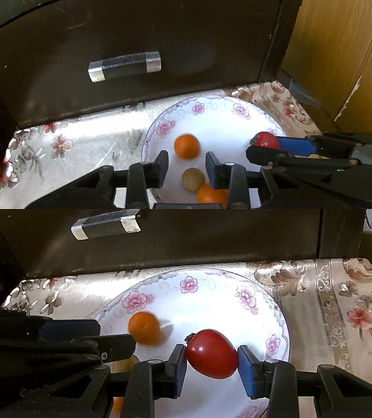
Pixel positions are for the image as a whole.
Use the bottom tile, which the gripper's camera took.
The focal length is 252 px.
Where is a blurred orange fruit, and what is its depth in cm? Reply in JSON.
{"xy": [144, 327], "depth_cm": 22.2}
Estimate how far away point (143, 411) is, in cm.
6.2
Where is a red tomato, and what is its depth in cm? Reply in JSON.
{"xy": [211, 352], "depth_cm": 13.7}
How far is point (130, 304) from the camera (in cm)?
25.0
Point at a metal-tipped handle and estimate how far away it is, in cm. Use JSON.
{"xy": [107, 224], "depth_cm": 24.5}
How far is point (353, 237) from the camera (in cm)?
23.0
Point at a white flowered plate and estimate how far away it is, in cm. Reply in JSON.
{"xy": [278, 311], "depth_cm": 19.3}
